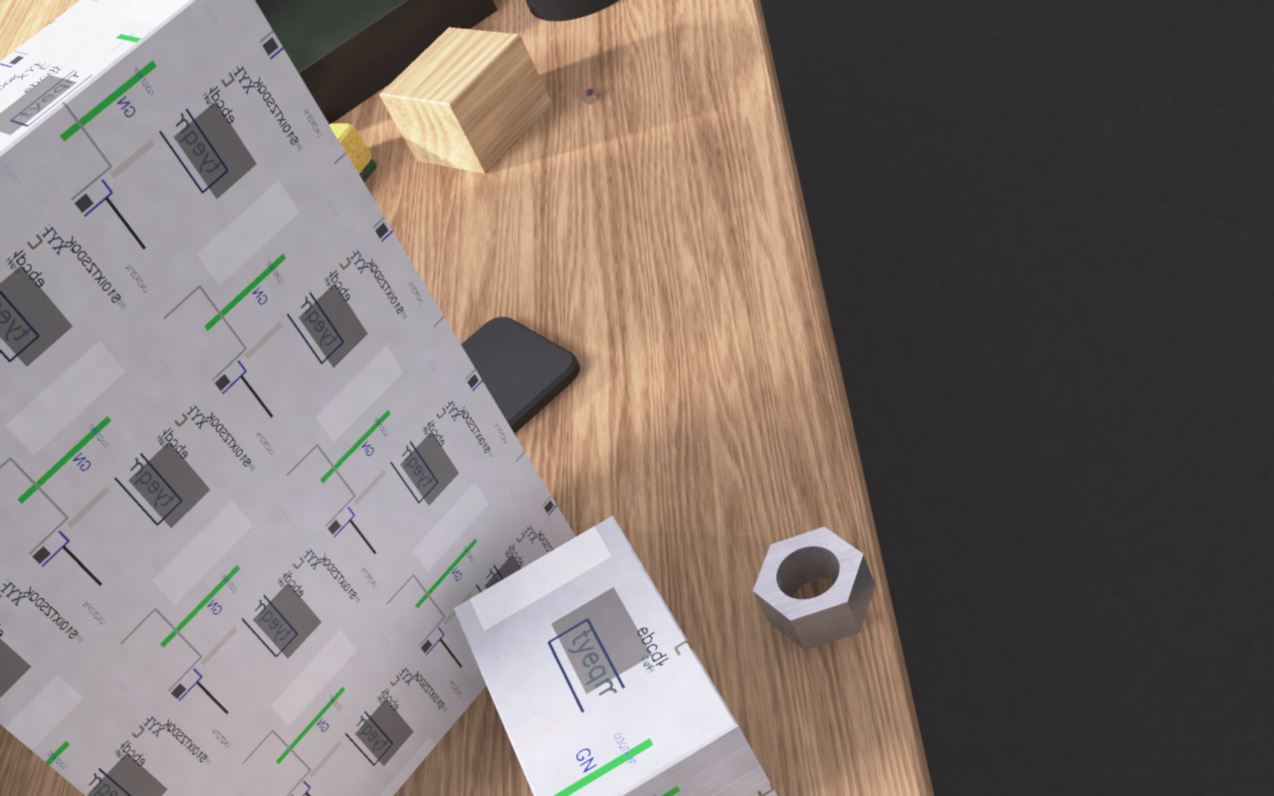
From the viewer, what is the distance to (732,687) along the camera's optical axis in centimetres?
55.6

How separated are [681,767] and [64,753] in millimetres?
197

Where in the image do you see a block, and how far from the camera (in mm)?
(467, 99), 845 mm

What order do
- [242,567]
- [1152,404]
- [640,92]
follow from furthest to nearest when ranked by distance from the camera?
[1152,404] → [640,92] → [242,567]

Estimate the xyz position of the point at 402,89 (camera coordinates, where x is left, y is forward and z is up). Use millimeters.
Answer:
(140, 868, 185)

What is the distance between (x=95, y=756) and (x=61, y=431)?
0.371 ft

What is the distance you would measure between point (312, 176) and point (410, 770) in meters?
0.245

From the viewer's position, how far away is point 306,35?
1086mm

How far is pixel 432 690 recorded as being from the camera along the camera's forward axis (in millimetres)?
574

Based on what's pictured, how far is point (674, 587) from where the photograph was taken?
23.60 inches

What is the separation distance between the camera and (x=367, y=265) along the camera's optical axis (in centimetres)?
49.5

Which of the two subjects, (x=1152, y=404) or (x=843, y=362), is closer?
(x=1152, y=404)

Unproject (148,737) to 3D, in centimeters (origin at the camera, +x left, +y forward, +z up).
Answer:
(16.2, 48.2, -11.3)

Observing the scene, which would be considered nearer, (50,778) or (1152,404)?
(50,778)

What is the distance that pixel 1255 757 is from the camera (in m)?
1.150

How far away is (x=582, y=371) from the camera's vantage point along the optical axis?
0.714 meters

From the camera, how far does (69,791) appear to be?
63.8 centimetres

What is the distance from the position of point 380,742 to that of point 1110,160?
1367 millimetres
